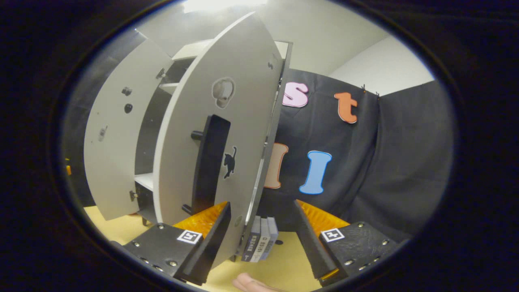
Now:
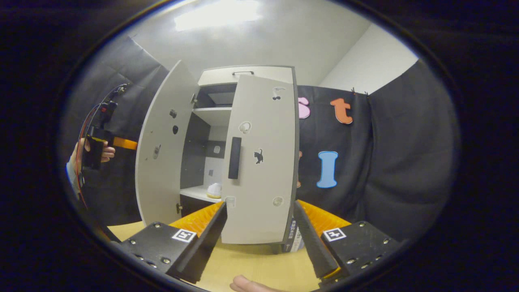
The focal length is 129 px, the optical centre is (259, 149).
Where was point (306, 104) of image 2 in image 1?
[305, 91]
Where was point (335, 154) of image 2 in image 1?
[328, 156]
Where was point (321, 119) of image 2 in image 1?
[320, 112]
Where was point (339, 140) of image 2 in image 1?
[337, 141]
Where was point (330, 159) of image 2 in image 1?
[321, 162]
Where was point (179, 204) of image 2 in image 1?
[133, 192]
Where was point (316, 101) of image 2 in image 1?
[318, 90]
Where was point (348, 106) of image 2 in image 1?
[354, 103]
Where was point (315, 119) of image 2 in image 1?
[312, 110]
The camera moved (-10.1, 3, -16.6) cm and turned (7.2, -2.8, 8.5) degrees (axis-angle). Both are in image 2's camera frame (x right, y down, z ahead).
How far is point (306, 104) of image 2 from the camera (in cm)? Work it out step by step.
Match in image 1: (305, 91)
Lens distortion: too large to triangulate
Depth ≈ 99.2 cm
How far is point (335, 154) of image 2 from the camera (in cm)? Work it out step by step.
Match in image 1: (328, 156)
Lens distortion: too large to triangulate
Depth ≈ 87.3 cm
